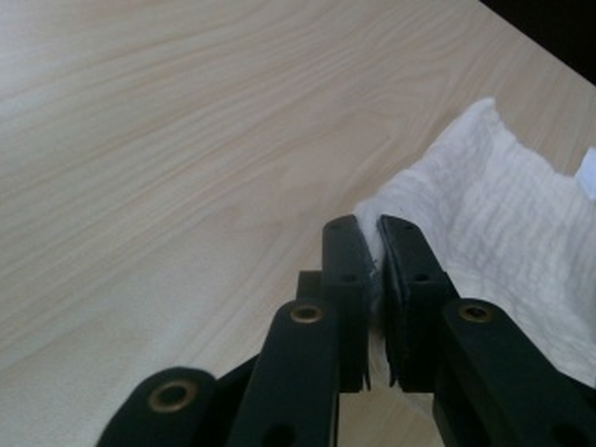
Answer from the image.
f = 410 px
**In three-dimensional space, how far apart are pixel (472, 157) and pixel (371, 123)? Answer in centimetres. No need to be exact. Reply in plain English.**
In the real scene, pixel (472, 157) and pixel (371, 123) are separated by 7 cm, point to point.

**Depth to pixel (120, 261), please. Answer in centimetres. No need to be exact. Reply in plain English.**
Looking through the camera, pixel (120, 261) is about 17 cm away.

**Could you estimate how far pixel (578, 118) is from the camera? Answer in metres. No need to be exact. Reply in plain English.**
From the viewpoint of this photo, pixel (578, 118) is 0.38 m away.

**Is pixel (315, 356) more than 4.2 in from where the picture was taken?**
Nope.

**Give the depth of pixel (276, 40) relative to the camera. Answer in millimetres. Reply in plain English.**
In camera coordinates, pixel (276, 40) has a depth of 292 mm.

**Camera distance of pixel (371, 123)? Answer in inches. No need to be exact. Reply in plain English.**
The distance between the lens and pixel (371, 123) is 11 in.

